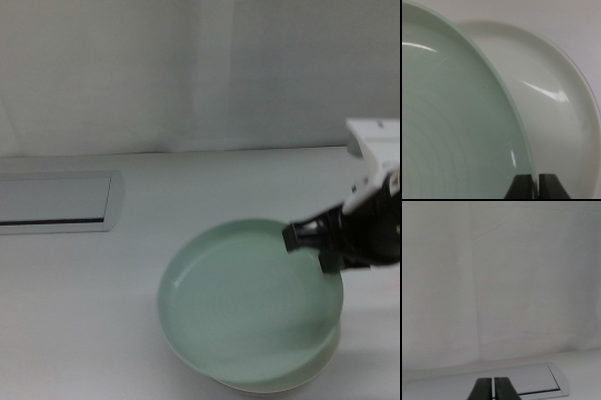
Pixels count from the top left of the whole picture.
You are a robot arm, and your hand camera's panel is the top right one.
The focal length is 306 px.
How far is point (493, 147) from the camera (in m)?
0.173
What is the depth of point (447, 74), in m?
0.178
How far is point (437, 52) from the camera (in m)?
0.179
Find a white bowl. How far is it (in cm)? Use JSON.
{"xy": [570, 122], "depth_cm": 21.8}
